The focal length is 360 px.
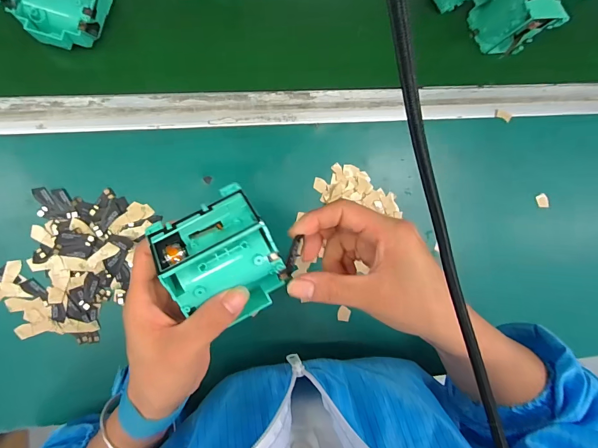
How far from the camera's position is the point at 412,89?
5.42 inches

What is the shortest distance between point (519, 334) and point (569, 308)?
103.9 centimetres

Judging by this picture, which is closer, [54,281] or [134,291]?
[134,291]

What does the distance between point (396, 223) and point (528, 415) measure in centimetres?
19.9

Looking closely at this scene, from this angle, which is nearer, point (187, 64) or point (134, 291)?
point (134, 291)

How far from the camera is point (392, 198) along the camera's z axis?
42.8 centimetres

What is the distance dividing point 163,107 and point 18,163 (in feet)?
0.515

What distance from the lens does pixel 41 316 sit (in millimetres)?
342

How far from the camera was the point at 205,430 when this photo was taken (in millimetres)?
252

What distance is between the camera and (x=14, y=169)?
0.338 metres

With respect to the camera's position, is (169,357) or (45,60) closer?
(169,357)

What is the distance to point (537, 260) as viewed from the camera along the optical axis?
45.43 inches

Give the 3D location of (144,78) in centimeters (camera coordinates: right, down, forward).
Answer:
(-20.3, -19.1, 45.1)

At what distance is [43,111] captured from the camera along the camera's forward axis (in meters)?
0.349

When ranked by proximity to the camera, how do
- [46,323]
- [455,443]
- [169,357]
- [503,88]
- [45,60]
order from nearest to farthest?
[169,357] < [455,443] < [46,323] < [45,60] < [503,88]

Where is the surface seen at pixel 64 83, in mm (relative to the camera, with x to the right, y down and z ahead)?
(-282, -169, 403)

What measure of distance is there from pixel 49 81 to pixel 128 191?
0.176m

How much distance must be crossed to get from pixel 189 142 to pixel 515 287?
1.209 meters

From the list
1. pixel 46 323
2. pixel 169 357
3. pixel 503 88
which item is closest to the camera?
pixel 169 357

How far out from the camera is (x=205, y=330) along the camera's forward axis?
0.739ft

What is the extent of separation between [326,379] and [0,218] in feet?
1.162

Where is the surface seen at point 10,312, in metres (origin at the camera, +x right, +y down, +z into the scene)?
(-0.295, 0.090, 0.338)

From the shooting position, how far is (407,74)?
0.437 feet
